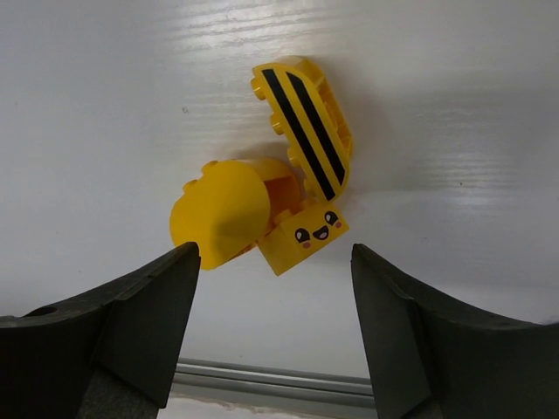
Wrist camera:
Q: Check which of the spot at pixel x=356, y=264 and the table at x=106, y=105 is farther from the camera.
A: the table at x=106, y=105
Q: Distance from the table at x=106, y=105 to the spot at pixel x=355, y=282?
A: 0.157 metres
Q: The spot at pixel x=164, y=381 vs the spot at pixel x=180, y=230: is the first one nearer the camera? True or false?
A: true
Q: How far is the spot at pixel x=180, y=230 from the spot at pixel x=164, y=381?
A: 0.076 metres
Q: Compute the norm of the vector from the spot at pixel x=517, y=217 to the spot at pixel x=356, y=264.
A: 0.090 metres
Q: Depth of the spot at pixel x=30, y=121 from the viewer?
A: 0.198 metres
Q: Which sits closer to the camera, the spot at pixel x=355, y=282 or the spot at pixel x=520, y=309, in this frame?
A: the spot at pixel x=355, y=282
